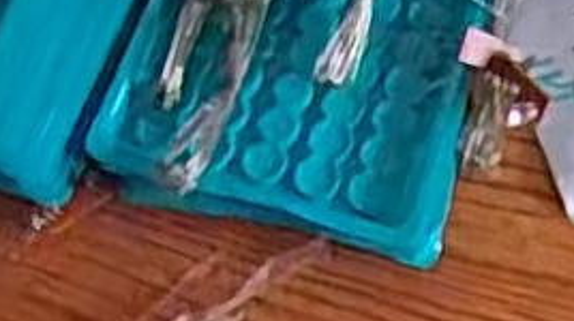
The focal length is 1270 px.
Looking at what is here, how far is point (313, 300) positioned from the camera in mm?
361

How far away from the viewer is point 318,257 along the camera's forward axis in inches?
14.45

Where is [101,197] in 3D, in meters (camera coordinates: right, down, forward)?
(-0.054, 0.011, 0.378)

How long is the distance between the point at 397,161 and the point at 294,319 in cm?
5.3

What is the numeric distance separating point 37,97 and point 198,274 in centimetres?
7.4

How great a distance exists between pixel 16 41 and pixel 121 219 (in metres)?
0.083

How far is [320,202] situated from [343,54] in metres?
0.042

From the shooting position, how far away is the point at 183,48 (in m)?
0.359

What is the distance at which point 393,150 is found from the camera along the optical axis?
0.352 m

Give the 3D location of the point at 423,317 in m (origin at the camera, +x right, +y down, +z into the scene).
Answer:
(0.038, 0.044, 0.358)

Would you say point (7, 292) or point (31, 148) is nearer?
point (31, 148)

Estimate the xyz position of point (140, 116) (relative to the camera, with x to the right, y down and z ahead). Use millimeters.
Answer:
(-41, -12, 360)

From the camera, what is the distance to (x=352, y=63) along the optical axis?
1.168ft

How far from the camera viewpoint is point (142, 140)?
361mm

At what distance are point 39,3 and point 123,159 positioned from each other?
63 millimetres

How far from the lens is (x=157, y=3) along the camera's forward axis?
0.364m

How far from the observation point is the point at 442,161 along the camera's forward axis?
0.356m

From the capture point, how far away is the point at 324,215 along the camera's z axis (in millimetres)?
348
